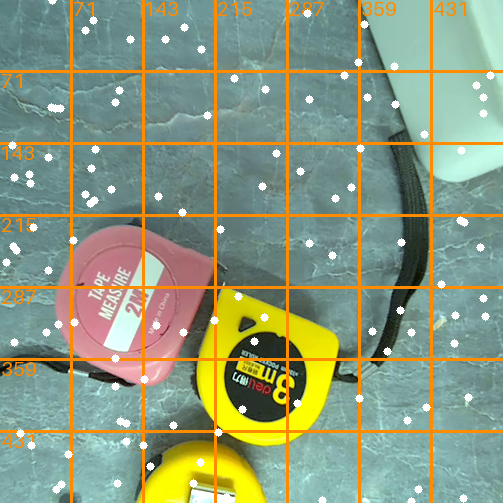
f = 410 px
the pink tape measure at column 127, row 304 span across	0.056 metres
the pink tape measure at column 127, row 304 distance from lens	0.170 metres
